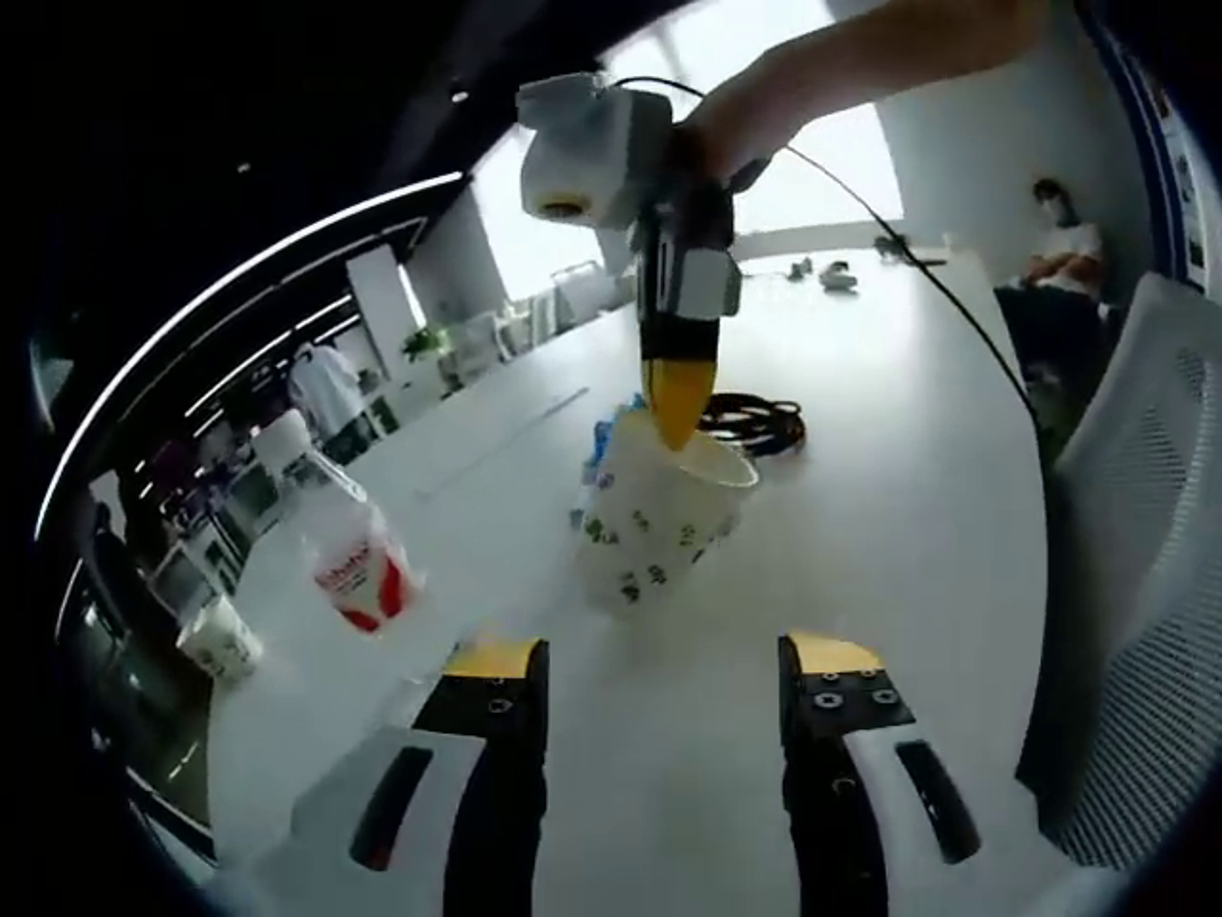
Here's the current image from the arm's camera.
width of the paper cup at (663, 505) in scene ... 5.4 cm
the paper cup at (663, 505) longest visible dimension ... 8.6 cm
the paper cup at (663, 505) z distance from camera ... 15.1 cm
